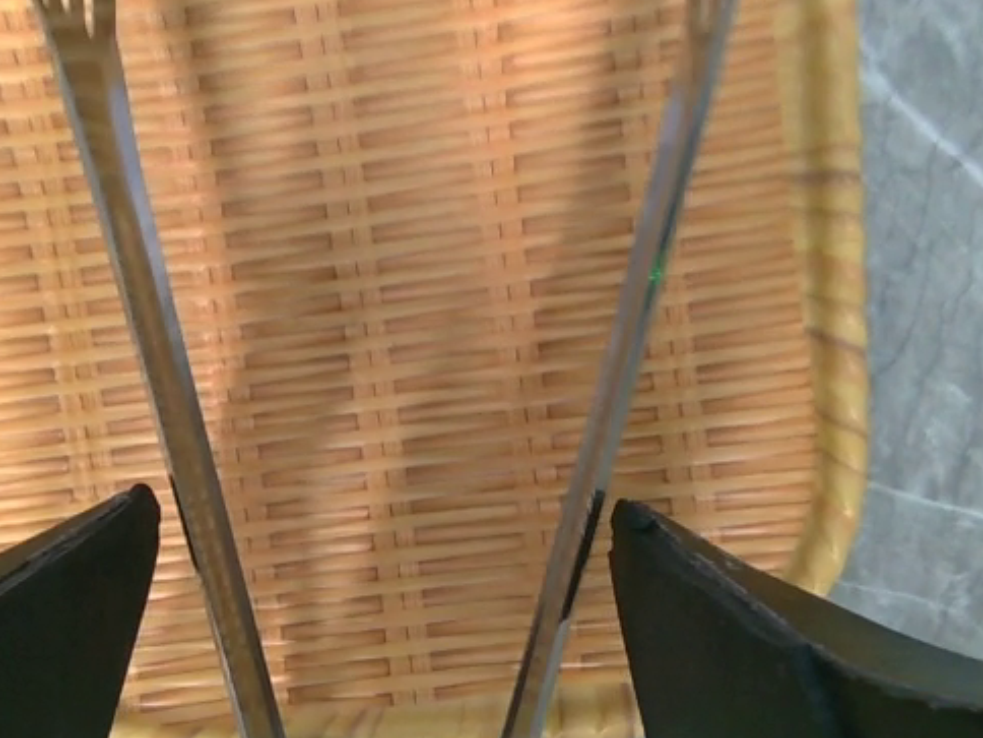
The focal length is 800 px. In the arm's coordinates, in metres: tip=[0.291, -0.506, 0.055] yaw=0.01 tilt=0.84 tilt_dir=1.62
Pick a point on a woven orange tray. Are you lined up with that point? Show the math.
Woven orange tray: at (397, 120)
Where the gripper would land if lowered vertically: (392, 496)
Offset right in the picture ≈ 0.001 m
Offset up in the picture ≈ 0.080 m
Picture right, in the arm's axes = (cos(yaw), sin(yaw)) = (cos(0.01), sin(0.01)) = (1.000, 0.010)
Picture up, in the arm's axes = (-sin(yaw), cos(yaw)) = (-0.010, 1.000)
Move = offset right × picture right + offset up × picture up = 0.001 × (1.000, 0.010) + 0.080 × (-0.010, 1.000) = (0.000, 0.080) m
New position = tip + move = (0.291, -0.506) + (0.000, 0.080) = (0.291, -0.426) m
Distance to move = √(0.000² + 0.080²) = 0.080 m
Lined up (within 0.02 m)? 0.080 ≥ 0.02, so no
